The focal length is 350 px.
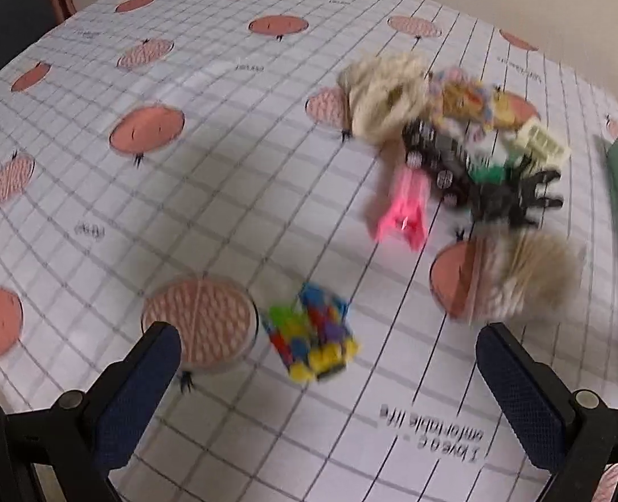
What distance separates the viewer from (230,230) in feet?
0.720

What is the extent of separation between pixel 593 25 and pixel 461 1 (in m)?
0.231

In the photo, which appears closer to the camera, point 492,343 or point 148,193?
point 492,343

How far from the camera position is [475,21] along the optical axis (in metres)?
0.394

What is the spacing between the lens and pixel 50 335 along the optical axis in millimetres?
179

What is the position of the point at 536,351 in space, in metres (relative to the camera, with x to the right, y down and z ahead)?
(0.144, 0.068, 0.184)

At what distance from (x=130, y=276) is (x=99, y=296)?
0.025 metres

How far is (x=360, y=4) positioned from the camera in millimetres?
389

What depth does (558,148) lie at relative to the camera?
24.1 cm

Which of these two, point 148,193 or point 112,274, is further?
point 148,193

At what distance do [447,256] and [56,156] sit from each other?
0.333 meters

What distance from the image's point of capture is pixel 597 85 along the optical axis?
0.384 meters

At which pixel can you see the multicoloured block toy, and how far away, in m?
(314,334), 0.184 m

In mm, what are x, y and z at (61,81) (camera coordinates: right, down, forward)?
(-302, -195, 304)

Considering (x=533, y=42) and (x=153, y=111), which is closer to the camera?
(x=153, y=111)

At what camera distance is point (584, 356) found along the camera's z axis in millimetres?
180

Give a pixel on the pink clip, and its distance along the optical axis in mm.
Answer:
[405, 207], 215 mm

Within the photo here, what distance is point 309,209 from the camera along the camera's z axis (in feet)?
0.750

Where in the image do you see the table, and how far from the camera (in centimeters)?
(226, 204), 22.8 centimeters

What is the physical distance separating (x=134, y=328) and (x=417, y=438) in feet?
0.560
